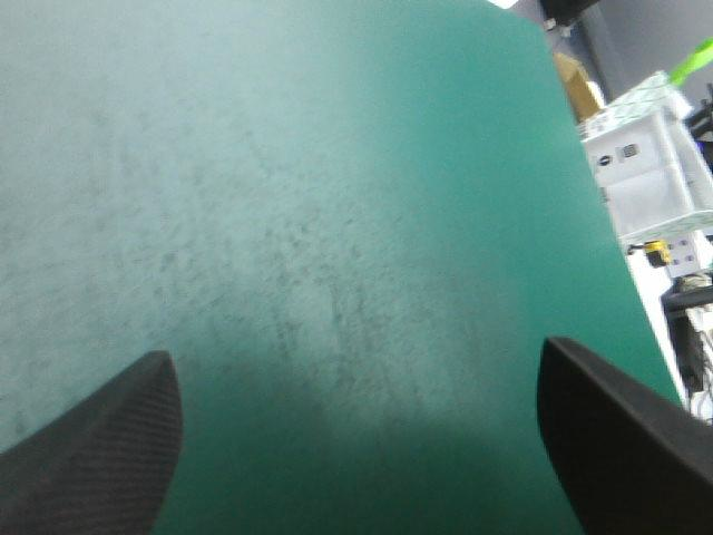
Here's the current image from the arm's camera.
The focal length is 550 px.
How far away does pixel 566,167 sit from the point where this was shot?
Looks like 801 mm.
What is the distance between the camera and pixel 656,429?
The camera is 81 mm from pixel 656,429.
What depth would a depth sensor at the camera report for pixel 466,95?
The camera is 644 mm from pixel 466,95.
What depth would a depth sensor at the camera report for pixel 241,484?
It's about 286 mm away.
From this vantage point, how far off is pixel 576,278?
Pixel 576,278 sits about 691 mm away.
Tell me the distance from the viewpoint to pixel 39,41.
289 mm.
